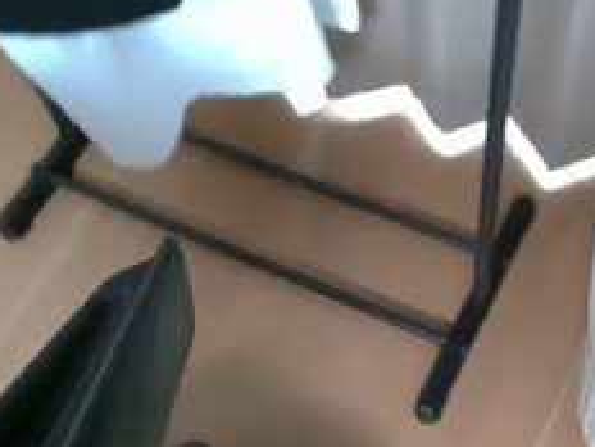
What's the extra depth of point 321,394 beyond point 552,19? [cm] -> 19 centimeters
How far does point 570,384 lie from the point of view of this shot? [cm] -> 123 centimeters
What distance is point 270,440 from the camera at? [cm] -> 122 centimeters
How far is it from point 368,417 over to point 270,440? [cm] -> 15 centimeters
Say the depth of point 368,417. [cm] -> 123 centimeters
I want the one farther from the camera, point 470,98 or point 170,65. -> point 470,98
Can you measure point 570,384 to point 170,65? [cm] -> 74 centimeters
